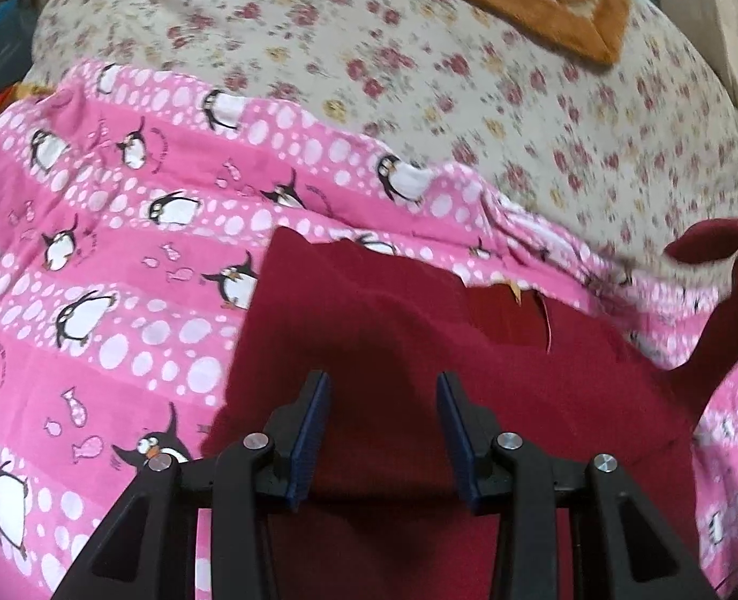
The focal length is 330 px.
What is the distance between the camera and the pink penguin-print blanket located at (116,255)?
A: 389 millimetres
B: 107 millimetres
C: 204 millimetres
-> C
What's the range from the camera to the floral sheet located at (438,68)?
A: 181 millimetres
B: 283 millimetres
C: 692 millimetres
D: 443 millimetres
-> B
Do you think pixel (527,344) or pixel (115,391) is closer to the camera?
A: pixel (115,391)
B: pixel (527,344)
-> A
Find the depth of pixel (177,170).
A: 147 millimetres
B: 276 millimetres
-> B
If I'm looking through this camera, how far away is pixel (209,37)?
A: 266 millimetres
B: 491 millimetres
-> A
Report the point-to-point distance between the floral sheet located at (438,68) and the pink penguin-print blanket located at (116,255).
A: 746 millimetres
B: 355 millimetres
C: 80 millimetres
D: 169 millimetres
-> B
